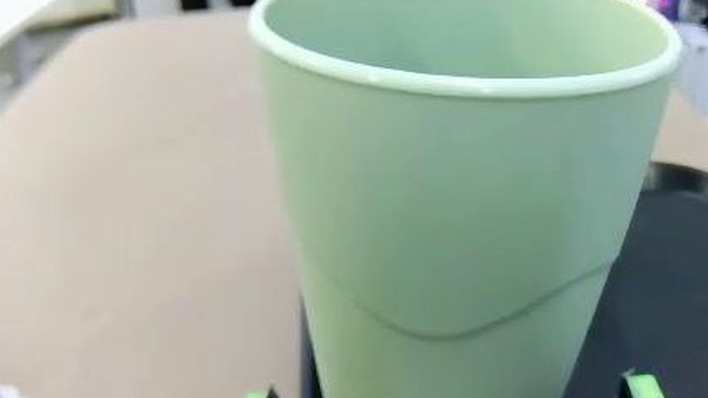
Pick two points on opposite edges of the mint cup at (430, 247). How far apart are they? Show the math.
True span ≈ 7.0 cm
Edges: (301, 273), (632, 208)
Span in the image = √((632 - 301)² + (273 - 208)²) = 337 px
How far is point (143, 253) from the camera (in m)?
0.305
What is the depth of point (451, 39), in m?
0.155
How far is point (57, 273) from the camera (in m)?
0.288
